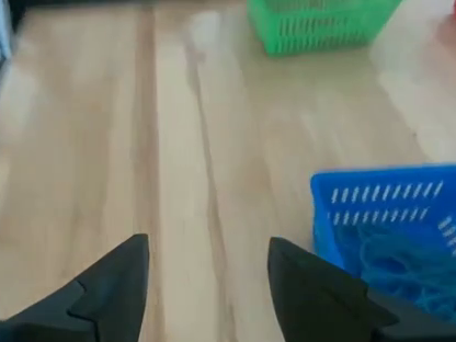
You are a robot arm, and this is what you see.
In gripper coordinates, the offset from the fingertips to the green perforated plastic basket at (306,20) is 122 mm to the right, 89 mm up and 308 mm forward.
The separation between the fingertips and the blue basket at (443,203) measures 223 mm.
